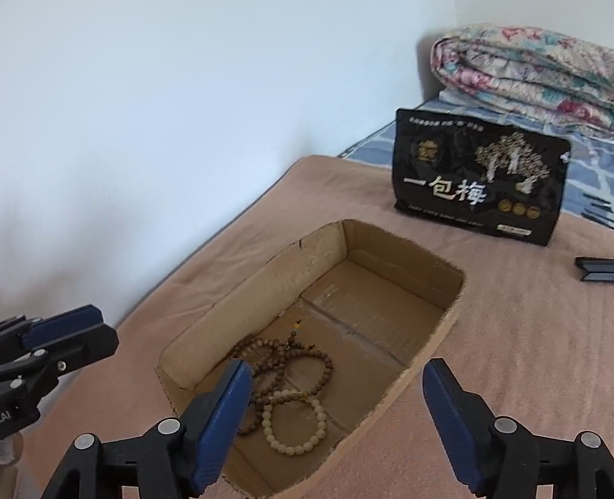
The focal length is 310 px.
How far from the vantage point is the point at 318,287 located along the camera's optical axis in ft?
1.16

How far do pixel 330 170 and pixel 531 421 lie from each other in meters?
0.50

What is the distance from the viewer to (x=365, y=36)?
2.082 feet

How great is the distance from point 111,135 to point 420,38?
97.9 cm

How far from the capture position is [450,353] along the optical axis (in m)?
0.26

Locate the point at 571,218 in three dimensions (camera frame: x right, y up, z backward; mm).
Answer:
(403, 60, -356)

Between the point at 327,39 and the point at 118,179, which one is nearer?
the point at 118,179

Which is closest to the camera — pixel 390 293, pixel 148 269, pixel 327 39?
pixel 390 293

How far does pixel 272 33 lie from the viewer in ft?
1.49

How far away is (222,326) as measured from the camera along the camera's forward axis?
0.29 meters

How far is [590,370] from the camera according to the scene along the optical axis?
19.5cm

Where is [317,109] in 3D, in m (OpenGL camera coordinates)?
(0.016, 0.292, -0.607)

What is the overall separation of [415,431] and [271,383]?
13.3cm

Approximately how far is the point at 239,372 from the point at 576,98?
1.10m

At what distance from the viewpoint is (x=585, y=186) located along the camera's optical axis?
446mm

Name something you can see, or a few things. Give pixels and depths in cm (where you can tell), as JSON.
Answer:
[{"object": "folded floral quilt", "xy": [538, 80], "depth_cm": 66.4}, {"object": "pale bead bracelet", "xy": [293, 425]}, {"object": "open cardboard box", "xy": [377, 316], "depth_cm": 30.7}, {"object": "long brown wooden bead string", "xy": [288, 356]}, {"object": "black snack bag", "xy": [482, 177], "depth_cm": 34.6}]

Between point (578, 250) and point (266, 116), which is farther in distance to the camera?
point (266, 116)

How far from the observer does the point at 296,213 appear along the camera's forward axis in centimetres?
49.5
